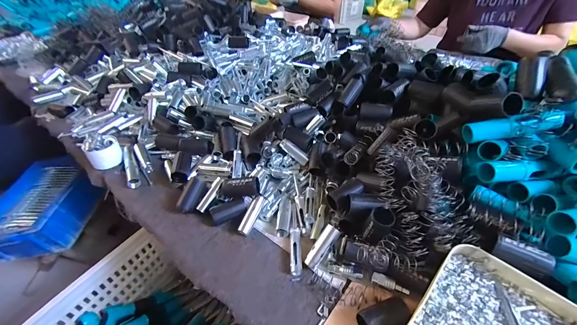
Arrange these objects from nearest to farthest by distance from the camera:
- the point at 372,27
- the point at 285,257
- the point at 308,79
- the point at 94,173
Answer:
the point at 285,257 < the point at 94,173 < the point at 308,79 < the point at 372,27

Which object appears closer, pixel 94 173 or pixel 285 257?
pixel 285 257

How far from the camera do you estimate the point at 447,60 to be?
41.08 inches

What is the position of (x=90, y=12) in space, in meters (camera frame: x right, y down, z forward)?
(-0.855, -0.646, 1.134)

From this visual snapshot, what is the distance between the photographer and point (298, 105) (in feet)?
1.983

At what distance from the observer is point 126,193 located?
522mm

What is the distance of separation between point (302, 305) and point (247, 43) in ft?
2.575

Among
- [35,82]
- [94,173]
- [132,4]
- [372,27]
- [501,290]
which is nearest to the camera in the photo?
[501,290]

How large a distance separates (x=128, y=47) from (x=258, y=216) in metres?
0.771

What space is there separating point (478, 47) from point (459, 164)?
86.6 cm

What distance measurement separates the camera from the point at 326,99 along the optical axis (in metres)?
0.598

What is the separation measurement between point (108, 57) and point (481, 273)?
1.110m

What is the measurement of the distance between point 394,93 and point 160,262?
2.920ft

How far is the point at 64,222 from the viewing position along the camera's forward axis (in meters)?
0.783

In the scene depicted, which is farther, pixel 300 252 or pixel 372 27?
pixel 372 27

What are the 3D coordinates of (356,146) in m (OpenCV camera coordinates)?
(0.130, -0.030, 0.505)

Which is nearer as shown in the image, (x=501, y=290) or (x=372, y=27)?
(x=501, y=290)

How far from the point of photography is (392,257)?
37.7cm

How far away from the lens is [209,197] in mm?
485

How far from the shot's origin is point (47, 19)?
1296 mm

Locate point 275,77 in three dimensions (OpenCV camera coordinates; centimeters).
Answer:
(-3.9, -25.6, 78.9)

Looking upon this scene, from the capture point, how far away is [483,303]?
31.6 centimetres

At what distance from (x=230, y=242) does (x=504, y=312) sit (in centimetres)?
38.0
